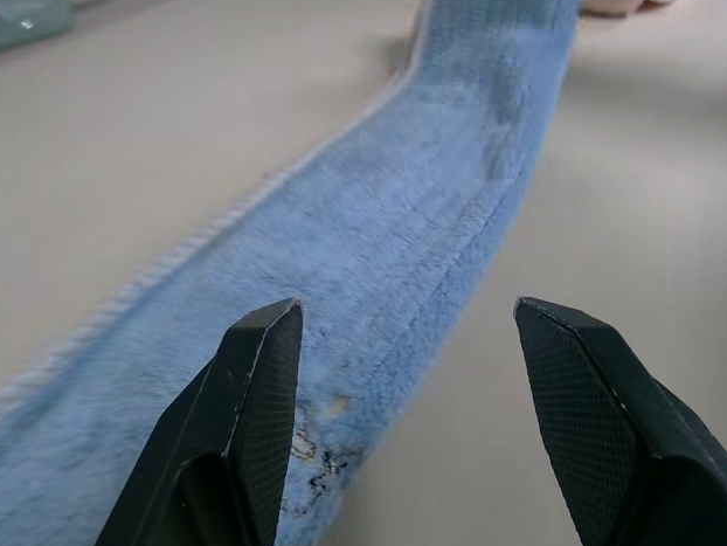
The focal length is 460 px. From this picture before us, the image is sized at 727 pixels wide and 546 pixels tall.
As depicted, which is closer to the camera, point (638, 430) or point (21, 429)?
point (638, 430)

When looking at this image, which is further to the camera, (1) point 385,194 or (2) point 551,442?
(1) point 385,194

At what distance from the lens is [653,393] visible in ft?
0.211

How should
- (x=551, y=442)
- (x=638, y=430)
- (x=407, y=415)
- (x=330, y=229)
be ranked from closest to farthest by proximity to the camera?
(x=638, y=430) < (x=551, y=442) < (x=407, y=415) < (x=330, y=229)

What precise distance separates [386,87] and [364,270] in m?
0.173

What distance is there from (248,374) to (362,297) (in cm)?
10.5

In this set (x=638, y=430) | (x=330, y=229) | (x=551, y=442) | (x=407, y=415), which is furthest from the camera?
(x=330, y=229)

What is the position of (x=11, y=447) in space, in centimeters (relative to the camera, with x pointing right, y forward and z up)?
(-10.4, 13.5, -5.2)

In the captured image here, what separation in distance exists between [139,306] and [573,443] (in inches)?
6.15

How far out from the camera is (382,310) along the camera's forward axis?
0.168 metres

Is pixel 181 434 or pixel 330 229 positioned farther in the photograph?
pixel 330 229

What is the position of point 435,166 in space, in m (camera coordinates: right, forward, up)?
(0.037, 0.235, 0.054)

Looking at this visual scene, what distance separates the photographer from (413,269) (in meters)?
0.184

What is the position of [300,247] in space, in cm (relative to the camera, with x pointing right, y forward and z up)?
(-2.6, 19.3, 1.1)

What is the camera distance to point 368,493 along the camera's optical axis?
12.1cm

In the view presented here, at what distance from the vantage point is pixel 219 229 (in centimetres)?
20.6

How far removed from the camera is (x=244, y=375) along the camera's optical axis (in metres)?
0.068

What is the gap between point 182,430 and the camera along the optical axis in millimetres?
63

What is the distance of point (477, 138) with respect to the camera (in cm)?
25.1

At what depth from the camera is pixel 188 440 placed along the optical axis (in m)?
0.061

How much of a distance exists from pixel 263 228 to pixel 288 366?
125 mm

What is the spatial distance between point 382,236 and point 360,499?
0.108 m
